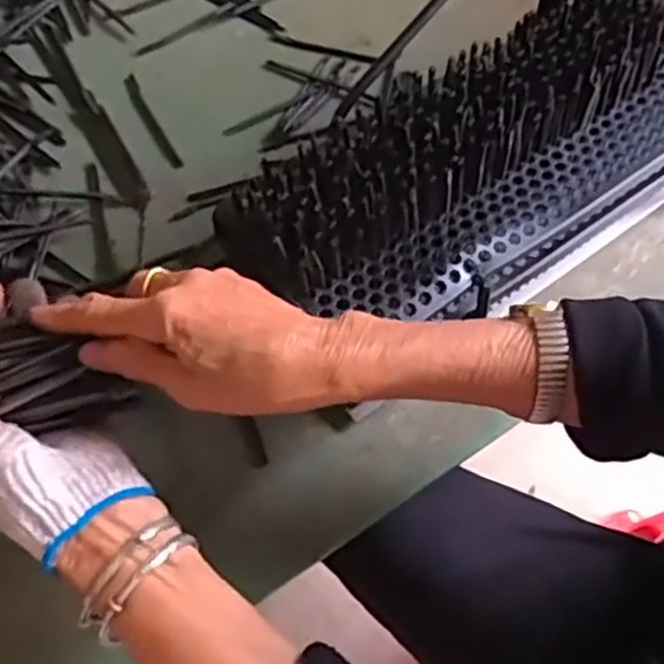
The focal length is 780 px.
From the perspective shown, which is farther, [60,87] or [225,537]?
[60,87]

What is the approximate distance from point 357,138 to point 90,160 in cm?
24.9

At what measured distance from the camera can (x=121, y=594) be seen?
1.245 ft

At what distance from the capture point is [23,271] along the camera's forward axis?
1.842ft

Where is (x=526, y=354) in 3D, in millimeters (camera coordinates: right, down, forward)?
(96, 11, 378)

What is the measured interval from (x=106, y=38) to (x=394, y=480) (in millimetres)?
445

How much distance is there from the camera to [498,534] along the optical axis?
1.895ft

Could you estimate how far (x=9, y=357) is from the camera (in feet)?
1.402

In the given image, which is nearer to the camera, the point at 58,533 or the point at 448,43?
the point at 58,533

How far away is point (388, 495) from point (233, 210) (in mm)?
202

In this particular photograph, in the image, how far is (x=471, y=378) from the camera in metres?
0.381

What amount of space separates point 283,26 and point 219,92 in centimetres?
8.7

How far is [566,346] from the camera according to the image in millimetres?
375

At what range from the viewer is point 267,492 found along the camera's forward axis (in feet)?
1.642

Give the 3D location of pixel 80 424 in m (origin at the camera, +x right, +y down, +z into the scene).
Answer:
(-0.135, 0.049, 0.439)

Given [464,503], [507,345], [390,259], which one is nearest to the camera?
[507,345]

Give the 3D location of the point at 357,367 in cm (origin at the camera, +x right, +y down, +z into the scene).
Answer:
(1.3, 1.6, 38.0)

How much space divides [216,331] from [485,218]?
190mm

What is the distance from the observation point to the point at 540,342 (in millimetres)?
379

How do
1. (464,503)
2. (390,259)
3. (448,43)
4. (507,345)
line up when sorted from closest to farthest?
1. (507,345)
2. (390,259)
3. (464,503)
4. (448,43)

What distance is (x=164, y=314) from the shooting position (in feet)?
1.292

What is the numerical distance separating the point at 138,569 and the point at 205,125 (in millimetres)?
366

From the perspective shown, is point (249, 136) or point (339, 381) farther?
point (249, 136)
